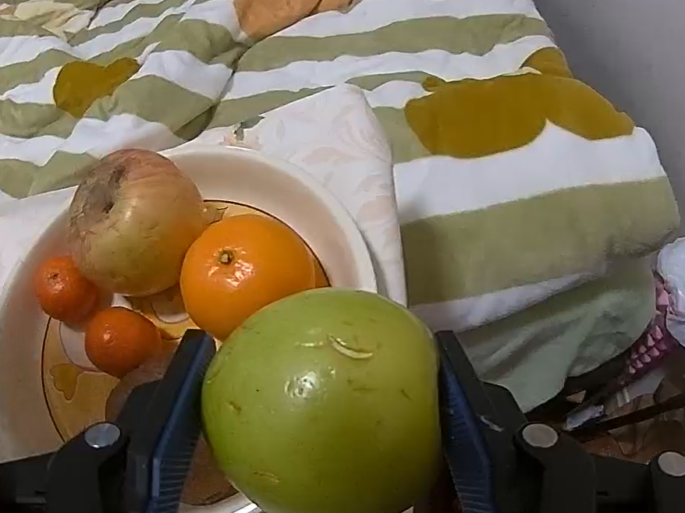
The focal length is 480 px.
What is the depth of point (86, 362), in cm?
22.3
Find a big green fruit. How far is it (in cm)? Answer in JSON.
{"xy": [322, 423], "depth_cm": 7.9}
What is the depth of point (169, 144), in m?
0.57
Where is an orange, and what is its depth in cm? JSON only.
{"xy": [248, 261], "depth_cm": 18.8}
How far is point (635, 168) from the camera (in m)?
0.35
